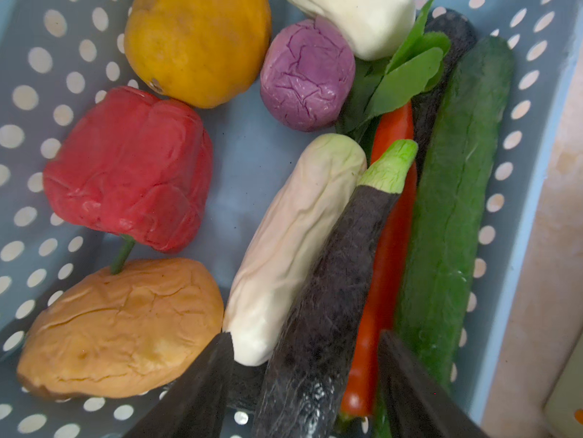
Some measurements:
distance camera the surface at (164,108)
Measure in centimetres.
Estimated at 11.9 centimetres.

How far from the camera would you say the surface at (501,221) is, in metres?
Approximately 0.104 metres.

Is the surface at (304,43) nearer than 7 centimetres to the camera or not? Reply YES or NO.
NO

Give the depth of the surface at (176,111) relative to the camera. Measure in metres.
It's roughly 0.121 metres from the lens.

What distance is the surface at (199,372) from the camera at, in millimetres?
Somewhere near 73 millimetres.

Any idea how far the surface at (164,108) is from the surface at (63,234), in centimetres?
Estimated: 8.1 centimetres.

